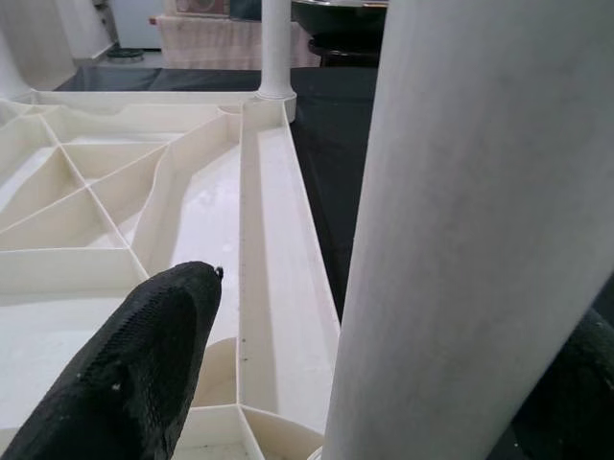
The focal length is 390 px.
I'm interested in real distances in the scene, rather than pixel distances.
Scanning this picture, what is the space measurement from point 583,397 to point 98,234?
26.5cm

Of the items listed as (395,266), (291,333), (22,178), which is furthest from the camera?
(22,178)

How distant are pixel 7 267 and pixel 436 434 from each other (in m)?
0.231

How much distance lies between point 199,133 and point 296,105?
172 mm

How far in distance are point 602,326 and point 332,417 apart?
53 mm

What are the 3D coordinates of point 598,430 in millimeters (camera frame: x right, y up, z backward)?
(46, -32, -61)

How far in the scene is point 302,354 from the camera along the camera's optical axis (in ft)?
0.590

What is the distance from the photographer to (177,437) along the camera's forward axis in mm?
74

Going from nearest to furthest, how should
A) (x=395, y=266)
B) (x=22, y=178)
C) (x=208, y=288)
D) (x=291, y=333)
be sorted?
(x=395, y=266) → (x=208, y=288) → (x=291, y=333) → (x=22, y=178)

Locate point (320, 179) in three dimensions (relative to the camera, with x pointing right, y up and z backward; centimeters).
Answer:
(1.1, 3.7, -31.3)

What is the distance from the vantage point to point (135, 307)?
0.228ft

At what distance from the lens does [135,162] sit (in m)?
0.294

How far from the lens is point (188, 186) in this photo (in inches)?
12.37

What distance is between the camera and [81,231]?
25.2 cm

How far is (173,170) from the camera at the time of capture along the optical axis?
32.4 centimetres

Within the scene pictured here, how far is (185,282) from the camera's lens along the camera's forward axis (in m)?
0.081

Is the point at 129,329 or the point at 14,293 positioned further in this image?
the point at 14,293

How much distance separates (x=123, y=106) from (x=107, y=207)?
17.7cm

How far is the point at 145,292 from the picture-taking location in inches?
2.90

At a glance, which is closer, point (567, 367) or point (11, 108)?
point (567, 367)

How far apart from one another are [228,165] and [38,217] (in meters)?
0.159

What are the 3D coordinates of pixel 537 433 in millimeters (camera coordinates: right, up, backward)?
(42, -38, -70)

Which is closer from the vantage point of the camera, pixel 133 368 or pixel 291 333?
pixel 133 368
